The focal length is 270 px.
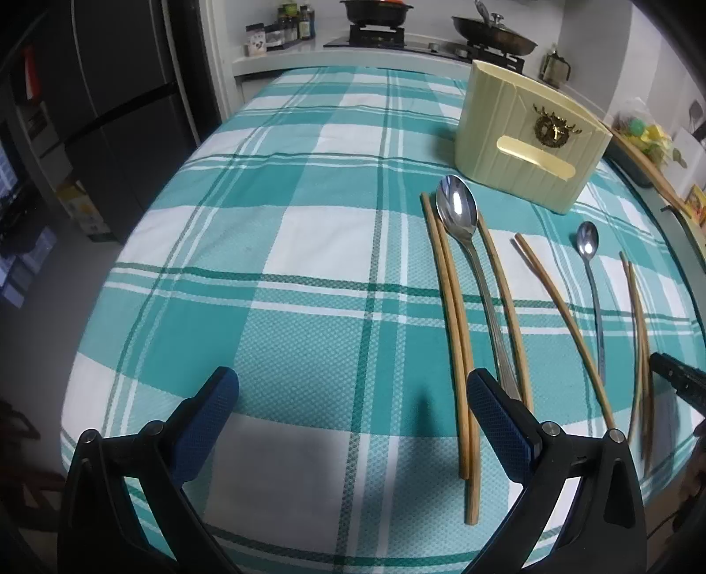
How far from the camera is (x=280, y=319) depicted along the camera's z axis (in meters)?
0.17

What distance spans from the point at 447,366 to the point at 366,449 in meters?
0.07

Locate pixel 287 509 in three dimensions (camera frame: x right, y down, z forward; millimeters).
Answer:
(-34, 116, 109)

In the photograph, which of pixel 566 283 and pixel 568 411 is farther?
pixel 566 283

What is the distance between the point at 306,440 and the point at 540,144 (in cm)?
31.7

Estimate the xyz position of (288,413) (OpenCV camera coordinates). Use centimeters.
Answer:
(-3.5, 6.8, 14.0)

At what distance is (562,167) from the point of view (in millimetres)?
196

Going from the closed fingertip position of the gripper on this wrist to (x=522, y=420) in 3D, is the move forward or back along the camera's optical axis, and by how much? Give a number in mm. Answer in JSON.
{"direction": "back", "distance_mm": 62}

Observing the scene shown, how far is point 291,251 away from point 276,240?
18mm

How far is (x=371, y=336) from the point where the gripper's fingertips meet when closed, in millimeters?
39

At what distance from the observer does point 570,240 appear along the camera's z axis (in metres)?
0.22

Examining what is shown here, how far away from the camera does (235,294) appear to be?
0.596 ft

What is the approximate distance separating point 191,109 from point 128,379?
802 mm

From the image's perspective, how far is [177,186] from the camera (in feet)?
0.84

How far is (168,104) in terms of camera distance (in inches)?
21.23

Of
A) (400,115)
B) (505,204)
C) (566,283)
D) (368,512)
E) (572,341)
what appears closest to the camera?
(368,512)

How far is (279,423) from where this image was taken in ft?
0.45

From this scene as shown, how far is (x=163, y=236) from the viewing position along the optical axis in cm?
21.4

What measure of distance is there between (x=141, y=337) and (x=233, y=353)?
0.08 m

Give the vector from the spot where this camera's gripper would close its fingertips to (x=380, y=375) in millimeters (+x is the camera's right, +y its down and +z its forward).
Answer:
(17, 13, 23)

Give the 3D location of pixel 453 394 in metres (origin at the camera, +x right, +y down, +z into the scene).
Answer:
(0.061, 0.060, 0.146)

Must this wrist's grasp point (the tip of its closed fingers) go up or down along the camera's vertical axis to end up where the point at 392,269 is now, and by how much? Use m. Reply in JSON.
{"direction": "up", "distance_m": 0.052}

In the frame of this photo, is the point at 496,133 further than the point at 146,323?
Yes

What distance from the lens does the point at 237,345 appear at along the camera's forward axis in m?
0.16

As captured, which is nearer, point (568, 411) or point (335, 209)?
point (568, 411)

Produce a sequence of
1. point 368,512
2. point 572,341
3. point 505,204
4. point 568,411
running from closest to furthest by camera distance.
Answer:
point 368,512 → point 568,411 → point 572,341 → point 505,204

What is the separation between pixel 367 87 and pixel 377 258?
0.45m
